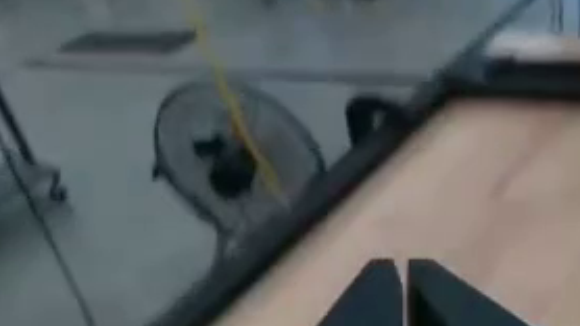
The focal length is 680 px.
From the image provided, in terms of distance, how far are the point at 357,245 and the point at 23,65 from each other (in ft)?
17.53

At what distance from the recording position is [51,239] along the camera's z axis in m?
2.73

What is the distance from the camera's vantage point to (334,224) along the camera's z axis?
547 mm

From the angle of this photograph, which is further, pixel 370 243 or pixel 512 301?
pixel 370 243

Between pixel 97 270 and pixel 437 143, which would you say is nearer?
pixel 437 143

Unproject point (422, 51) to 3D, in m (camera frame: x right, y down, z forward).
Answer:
(0.672, -0.562, 3.371)

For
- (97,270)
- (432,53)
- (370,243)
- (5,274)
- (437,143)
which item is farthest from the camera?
(432,53)

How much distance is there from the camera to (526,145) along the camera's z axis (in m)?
0.57

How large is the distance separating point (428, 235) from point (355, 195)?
9.6 centimetres

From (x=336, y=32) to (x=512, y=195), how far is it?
364.0cm

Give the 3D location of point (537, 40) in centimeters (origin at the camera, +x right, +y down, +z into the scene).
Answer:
(27.5, -13.6, 73.4)

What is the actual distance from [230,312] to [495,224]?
7.93 inches

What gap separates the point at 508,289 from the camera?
16.58 inches

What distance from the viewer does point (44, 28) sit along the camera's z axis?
5722 mm

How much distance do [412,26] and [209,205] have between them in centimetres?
211.3

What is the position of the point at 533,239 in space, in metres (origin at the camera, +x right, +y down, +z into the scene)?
(0.169, 0.053, 0.457)

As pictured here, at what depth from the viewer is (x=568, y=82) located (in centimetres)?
61.8

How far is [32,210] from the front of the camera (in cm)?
294.7

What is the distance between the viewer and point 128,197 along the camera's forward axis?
287.8 cm

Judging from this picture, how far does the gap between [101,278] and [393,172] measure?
1.95 meters

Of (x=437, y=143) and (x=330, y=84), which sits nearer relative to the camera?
(x=437, y=143)

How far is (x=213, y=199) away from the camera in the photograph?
6.717 feet

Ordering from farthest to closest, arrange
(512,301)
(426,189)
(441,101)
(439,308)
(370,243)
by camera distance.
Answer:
1. (441,101)
2. (426,189)
3. (370,243)
4. (512,301)
5. (439,308)
